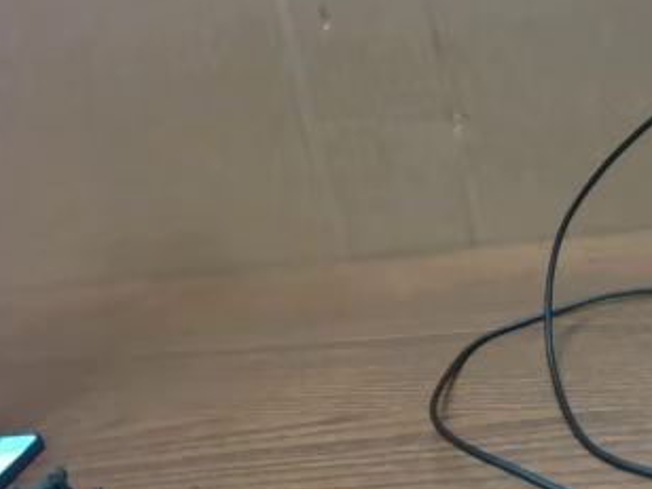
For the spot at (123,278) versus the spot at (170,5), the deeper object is the spot at (123,278).
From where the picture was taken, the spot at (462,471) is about 36.8 cm away.
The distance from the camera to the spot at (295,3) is 62.6 cm.
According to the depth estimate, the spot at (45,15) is 73.6 cm from the camera.
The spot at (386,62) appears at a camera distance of 61.3 cm.
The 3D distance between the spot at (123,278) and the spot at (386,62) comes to 41.1 cm.
